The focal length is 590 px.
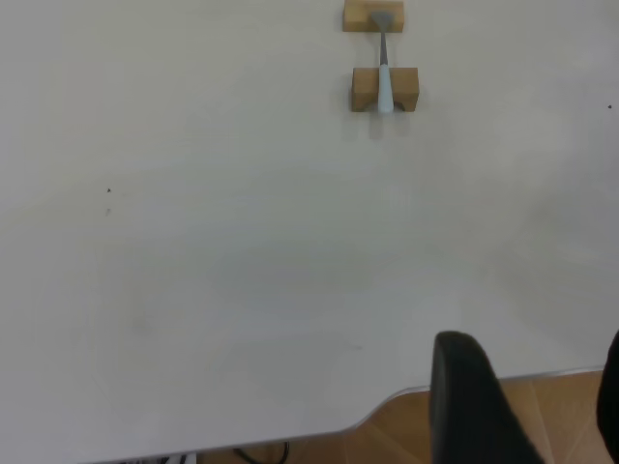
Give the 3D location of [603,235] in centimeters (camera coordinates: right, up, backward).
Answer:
(24.8, 0.3, -51.8)

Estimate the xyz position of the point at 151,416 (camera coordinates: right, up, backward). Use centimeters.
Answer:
(-12.6, -13.6, -45.8)

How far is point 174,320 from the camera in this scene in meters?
0.491

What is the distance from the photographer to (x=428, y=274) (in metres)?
0.505

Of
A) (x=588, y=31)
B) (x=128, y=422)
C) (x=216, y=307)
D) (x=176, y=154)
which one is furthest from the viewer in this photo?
(x=588, y=31)

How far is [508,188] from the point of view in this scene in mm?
540

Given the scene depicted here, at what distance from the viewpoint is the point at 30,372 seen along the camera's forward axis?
47.4 centimetres

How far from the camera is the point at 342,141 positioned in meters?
0.564

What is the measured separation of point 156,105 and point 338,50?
0.634 feet

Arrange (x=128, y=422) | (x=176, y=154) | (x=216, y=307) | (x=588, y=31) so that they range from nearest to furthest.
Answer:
(x=128, y=422), (x=216, y=307), (x=176, y=154), (x=588, y=31)

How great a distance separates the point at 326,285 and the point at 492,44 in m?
0.315

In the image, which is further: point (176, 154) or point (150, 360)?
point (176, 154)

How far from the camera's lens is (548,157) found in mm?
553

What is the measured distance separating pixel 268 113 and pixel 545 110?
0.267m

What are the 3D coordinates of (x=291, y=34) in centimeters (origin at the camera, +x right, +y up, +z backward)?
(-2.6, 21.5, -62.3)

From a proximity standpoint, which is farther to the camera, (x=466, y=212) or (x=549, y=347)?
(x=466, y=212)

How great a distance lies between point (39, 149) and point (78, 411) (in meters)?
0.254

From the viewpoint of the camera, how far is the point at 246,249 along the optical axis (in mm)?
517

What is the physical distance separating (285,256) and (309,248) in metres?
0.021

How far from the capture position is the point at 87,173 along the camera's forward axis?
1.814 feet

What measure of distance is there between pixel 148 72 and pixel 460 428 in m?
0.585

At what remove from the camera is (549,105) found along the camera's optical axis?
57.8cm

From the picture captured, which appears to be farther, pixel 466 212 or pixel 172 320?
pixel 466 212
